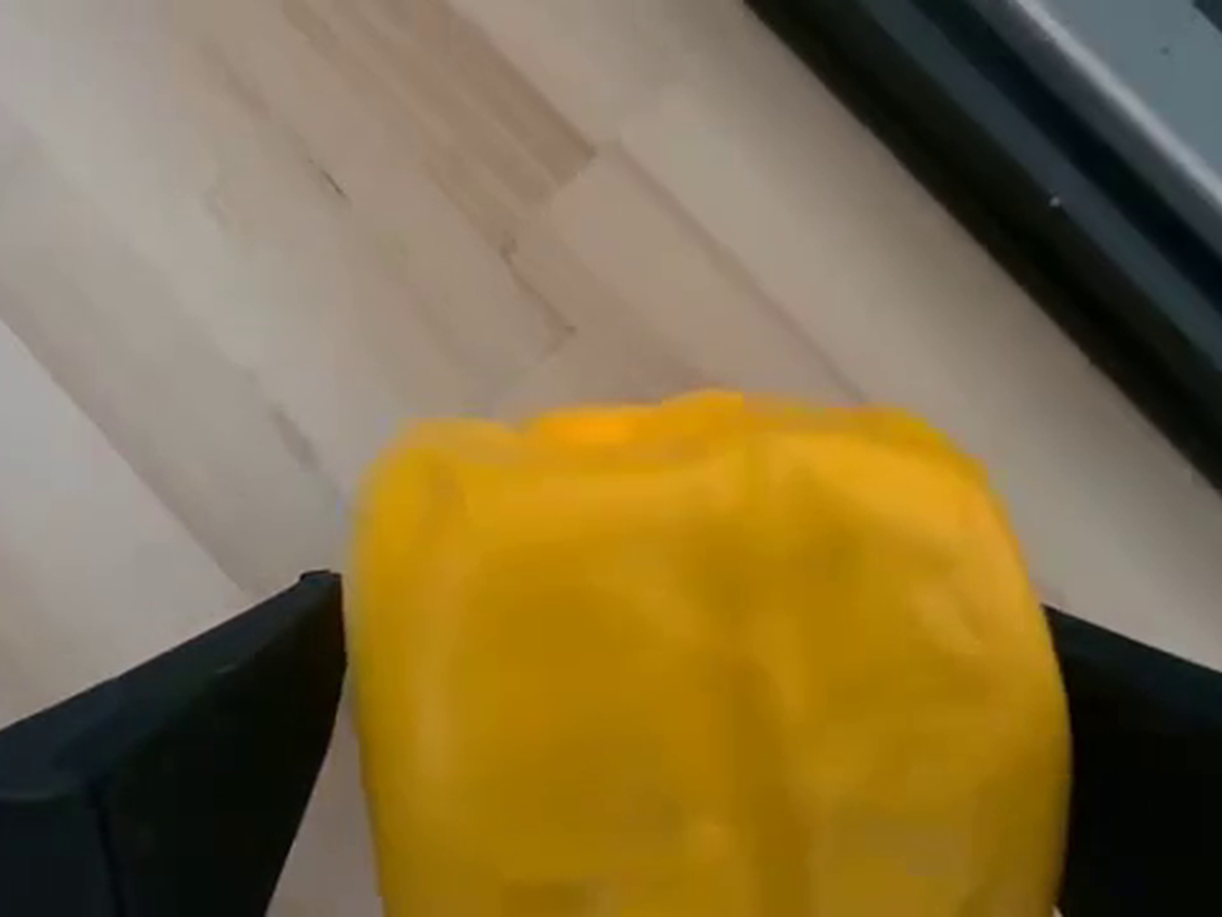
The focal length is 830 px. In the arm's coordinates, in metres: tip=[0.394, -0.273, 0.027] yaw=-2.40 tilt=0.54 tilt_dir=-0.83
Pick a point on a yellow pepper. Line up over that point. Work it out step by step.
Yellow pepper: at (693, 635)
Spot straight below the gripper: (654, 605)
Error right in the picture ≈ 0.001 m
Error up in the picture ≈ -0.004 m
Picture right, in the arm's axes = (cos(yaw), sin(yaw)) = (cos(-2.40), sin(-2.40)) = (-0.737, -0.675)
Picture up, in the arm's axes = (-sin(yaw), cos(yaw)) = (0.675, -0.737)
Move = error right · picture right + error up · picture up = 0.001 · (-0.737, -0.675) + (-0.004) · (0.675, -0.737) = (-0.003, 0.002) m
Target = tip + move = (0.394, -0.273) + (-0.003, 0.002) = (0.391, -0.271) m
Length of the move = √((-0.003)² + 0.002²) = 0.004 m
Already lined up (within 0.02 m)? 0.004 < 0.02, so yes
